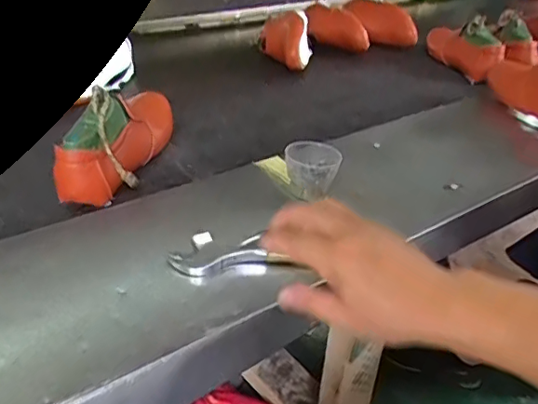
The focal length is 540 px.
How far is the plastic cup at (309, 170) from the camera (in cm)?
62.2
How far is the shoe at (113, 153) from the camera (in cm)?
71.8
